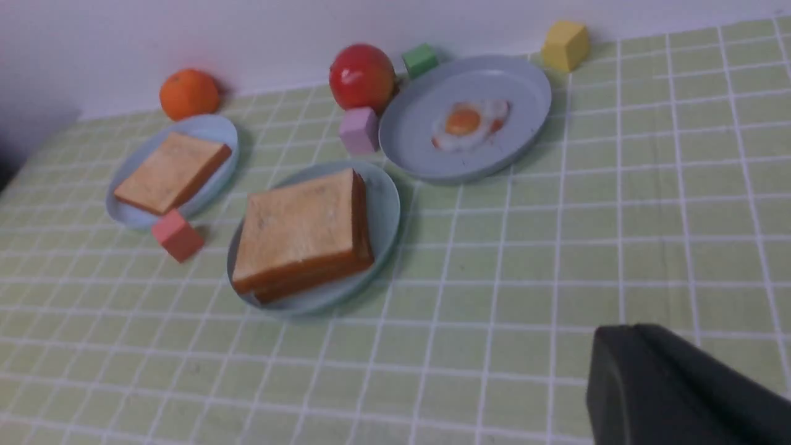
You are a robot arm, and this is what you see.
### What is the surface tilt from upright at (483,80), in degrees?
82

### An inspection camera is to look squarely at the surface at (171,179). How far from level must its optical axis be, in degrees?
90

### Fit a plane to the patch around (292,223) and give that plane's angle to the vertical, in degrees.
88

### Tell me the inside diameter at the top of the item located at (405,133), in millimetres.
180

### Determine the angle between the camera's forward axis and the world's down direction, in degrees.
46

